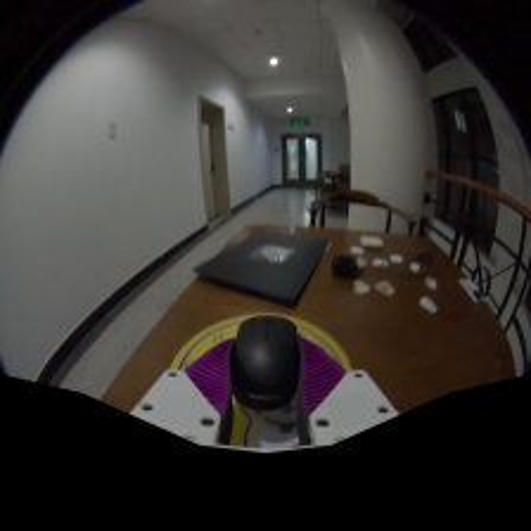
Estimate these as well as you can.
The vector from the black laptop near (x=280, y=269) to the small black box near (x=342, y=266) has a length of 0.126 m.
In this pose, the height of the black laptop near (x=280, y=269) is 0.019 m.
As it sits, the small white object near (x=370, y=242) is 0.019 m tall.
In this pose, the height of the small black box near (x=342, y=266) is 0.035 m.
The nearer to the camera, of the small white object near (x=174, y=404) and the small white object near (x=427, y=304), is the small white object near (x=174, y=404).
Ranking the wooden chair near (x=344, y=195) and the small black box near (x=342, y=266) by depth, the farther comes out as the wooden chair.
